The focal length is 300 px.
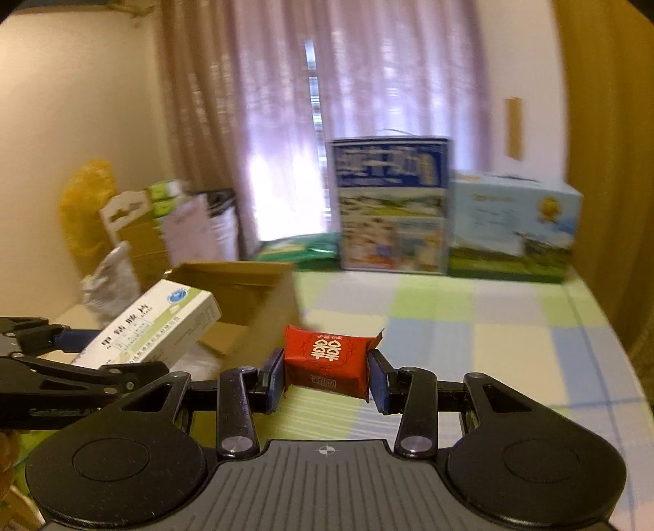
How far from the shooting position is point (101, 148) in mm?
1283

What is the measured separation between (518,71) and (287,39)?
3.691ft

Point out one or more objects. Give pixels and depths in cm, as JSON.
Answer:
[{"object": "table", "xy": [511, 327], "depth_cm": 44.6}]

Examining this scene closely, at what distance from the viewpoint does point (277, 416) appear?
37.0 centimetres

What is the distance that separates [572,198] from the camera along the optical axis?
16.82 inches

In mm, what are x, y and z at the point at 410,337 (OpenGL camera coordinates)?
(136, -87, -470)

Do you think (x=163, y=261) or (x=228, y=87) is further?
(x=228, y=87)

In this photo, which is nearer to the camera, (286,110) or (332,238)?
(332,238)

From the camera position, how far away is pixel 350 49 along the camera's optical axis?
1.170 metres

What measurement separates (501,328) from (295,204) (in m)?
1.380

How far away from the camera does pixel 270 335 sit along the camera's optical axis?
0.372 metres

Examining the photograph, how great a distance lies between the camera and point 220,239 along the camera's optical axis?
1555mm

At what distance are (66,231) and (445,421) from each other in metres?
1.731

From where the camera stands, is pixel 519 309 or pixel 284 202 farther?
pixel 284 202

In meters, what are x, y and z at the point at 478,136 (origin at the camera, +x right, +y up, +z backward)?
(0.718, 0.690, -1.193)

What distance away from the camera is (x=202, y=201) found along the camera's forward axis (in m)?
1.362

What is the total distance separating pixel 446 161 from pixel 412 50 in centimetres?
108.6

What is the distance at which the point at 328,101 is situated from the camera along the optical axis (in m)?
1.328
